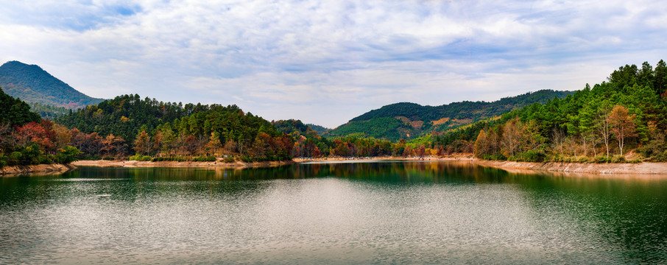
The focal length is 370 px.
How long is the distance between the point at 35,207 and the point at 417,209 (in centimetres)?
3602

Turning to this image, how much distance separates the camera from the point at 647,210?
31672 mm

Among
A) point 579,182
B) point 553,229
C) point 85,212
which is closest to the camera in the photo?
point 553,229

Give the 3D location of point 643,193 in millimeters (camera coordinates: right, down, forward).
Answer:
(35466, 6942, 41875)

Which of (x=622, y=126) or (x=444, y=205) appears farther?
(x=622, y=126)

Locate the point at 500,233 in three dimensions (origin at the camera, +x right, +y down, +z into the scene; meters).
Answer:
(11.38, 6.91, 25.00)

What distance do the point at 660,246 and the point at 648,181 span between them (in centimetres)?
4269

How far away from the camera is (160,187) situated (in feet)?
178

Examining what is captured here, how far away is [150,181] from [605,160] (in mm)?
86464

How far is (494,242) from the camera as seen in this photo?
22.8 meters

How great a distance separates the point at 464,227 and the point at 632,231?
35.5 feet

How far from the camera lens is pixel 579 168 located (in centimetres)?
7650

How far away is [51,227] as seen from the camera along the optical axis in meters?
26.6

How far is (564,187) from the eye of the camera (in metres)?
50.9

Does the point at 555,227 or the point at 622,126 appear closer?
the point at 555,227

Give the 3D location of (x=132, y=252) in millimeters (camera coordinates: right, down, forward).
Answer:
(-11413, 6806, 20844)

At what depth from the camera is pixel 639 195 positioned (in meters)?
40.3

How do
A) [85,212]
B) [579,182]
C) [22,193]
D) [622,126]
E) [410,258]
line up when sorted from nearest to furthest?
1. [410,258]
2. [85,212]
3. [22,193]
4. [579,182]
5. [622,126]

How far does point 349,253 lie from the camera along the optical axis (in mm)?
20484

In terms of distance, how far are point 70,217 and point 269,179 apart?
1670 inches

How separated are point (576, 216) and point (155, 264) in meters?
31.5

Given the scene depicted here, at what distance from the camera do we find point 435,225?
90.4 ft

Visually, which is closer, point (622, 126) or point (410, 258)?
point (410, 258)
